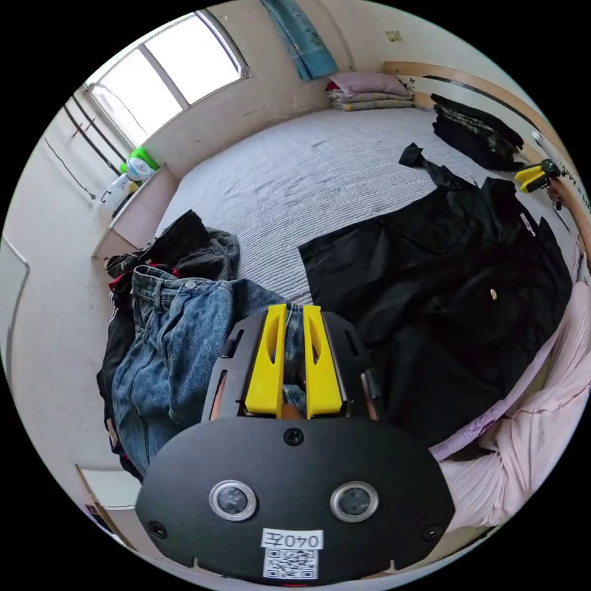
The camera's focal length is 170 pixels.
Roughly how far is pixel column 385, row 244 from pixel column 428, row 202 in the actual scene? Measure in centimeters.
19.1 cm.
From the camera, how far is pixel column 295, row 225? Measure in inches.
15.9 in.
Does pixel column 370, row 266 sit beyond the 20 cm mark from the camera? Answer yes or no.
Yes.
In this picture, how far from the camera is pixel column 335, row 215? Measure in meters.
0.380 m.
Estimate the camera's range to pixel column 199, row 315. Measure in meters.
0.182 m.
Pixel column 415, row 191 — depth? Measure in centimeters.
34.3 cm.
